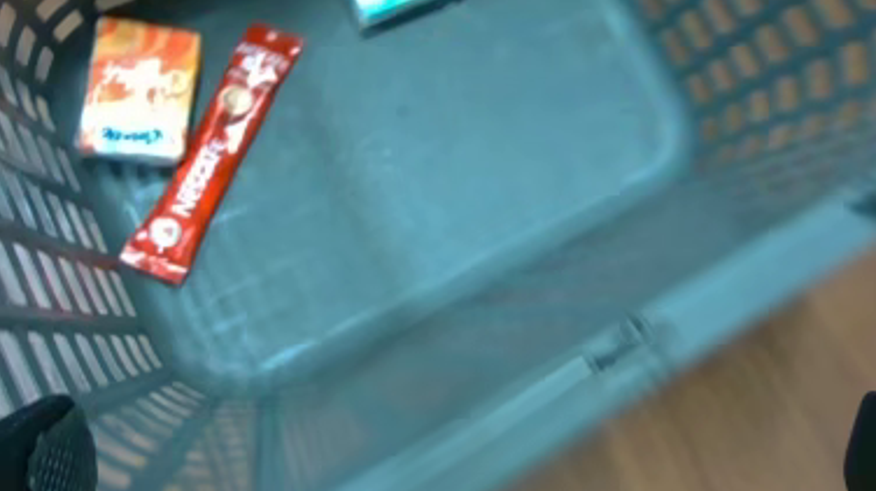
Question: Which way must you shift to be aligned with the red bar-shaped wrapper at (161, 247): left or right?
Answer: Left.

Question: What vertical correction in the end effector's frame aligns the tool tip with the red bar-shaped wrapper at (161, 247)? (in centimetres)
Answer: Down 13.9 centimetres.

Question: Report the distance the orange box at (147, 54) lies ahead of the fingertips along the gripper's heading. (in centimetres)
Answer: 31.7 centimetres.

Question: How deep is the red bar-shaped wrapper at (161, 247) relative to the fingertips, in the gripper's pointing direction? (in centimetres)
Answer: 26.6 centimetres.

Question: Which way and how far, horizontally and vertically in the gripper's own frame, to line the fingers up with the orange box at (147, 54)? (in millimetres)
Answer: Left 173 millimetres / down 50 millimetres.

